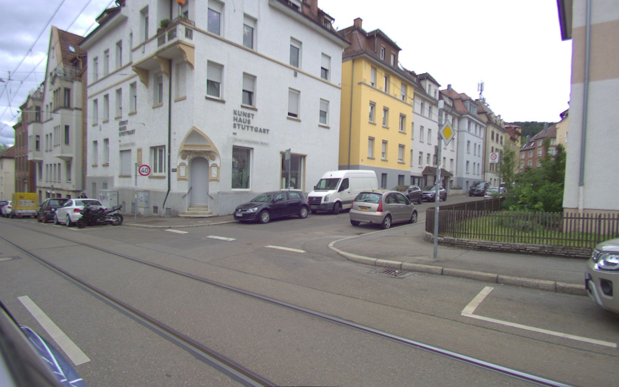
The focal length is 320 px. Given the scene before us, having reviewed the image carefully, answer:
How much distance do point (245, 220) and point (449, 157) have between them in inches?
1556

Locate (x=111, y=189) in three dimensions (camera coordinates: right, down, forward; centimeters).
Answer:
(-1385, -19, 2306)

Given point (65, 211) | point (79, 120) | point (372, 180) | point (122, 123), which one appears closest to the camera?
point (65, 211)

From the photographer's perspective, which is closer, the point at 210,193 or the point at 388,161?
the point at 210,193

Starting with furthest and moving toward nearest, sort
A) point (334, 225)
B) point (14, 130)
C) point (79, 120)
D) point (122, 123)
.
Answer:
1. point (14, 130)
2. point (79, 120)
3. point (122, 123)
4. point (334, 225)

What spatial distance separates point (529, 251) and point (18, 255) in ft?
41.3

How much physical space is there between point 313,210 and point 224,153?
231 inches

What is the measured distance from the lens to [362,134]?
27.3 metres

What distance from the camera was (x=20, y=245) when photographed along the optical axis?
10.3 m

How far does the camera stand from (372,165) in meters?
28.5

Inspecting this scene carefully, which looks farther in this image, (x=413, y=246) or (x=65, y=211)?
(x=65, y=211)

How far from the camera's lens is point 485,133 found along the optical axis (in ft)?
191

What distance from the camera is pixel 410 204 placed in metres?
14.0

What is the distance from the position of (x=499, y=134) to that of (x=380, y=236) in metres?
65.3

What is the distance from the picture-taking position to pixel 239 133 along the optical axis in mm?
17924

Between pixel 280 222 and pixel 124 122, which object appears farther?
pixel 124 122

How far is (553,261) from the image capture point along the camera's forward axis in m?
6.34

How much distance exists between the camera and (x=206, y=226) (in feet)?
47.2

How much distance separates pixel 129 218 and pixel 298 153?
11.3 m

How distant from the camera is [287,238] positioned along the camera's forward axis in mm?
10675

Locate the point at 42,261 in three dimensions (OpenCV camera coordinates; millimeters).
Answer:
(-6208, 1586, 7624)

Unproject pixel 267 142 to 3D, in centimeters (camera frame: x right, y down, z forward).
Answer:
(-225, -293, 1950)

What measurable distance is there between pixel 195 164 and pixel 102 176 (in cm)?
1176
